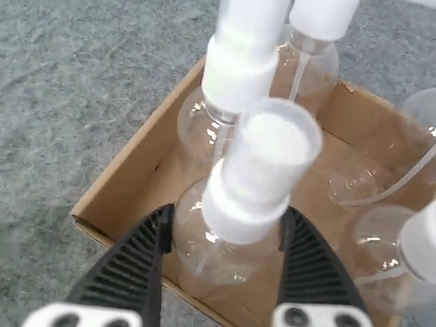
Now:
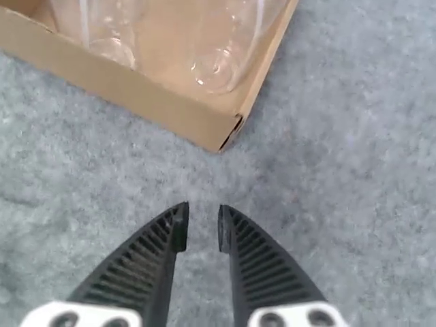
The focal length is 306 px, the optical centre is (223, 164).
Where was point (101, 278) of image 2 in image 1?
on the gripper
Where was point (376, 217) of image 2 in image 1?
out of view
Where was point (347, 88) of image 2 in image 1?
out of view
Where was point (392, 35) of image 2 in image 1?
out of view
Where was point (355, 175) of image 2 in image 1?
out of view
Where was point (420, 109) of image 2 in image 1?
out of view
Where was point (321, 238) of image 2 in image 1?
out of view
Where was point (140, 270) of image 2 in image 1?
on the gripper
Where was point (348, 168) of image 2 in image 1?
out of view
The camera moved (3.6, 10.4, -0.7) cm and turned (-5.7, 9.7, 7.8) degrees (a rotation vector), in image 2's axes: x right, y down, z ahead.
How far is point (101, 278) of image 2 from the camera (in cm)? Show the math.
Match in image 1: it moves with the camera, so can't triangulate
Depth ≈ 8.7 cm
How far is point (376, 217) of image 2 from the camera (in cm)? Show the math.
Match in image 1: out of view, so can't triangulate
Depth ≈ 20.2 cm
